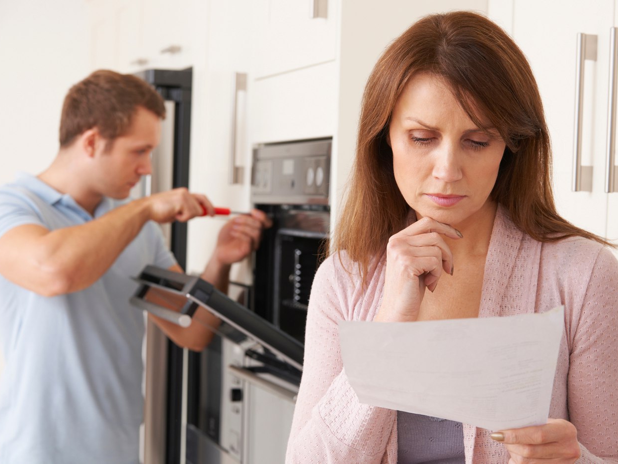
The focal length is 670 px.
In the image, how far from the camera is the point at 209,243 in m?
1.88

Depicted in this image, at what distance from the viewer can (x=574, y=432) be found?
2.18 feet

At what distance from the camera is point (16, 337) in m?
1.59

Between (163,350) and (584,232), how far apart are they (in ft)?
4.45

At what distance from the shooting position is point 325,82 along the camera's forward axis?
1338mm

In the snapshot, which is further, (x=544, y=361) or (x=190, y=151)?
(x=190, y=151)

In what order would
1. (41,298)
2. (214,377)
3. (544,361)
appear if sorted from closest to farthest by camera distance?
(544,361)
(41,298)
(214,377)

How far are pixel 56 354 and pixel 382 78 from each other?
43.8 inches

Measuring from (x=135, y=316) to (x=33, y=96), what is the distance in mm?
1697

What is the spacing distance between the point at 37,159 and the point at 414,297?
8.93ft

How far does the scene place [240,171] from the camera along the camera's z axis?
5.64 ft

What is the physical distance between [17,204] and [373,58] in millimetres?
864

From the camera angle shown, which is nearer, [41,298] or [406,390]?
[406,390]

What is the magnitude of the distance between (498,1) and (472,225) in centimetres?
58

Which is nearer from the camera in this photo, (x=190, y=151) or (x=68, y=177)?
(x=68, y=177)

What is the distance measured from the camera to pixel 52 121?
3.10m

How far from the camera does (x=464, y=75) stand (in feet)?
2.59

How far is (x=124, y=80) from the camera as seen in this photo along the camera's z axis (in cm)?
170

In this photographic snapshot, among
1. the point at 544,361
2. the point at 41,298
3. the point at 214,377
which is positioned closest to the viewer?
the point at 544,361

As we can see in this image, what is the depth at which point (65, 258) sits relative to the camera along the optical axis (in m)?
1.44

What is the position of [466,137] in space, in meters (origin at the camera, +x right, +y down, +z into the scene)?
(0.19, -0.11, 0.80)

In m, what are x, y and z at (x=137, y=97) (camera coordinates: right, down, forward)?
(-0.43, -0.34, 1.69)

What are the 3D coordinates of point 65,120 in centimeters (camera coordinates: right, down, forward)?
(-61, -28, 171)
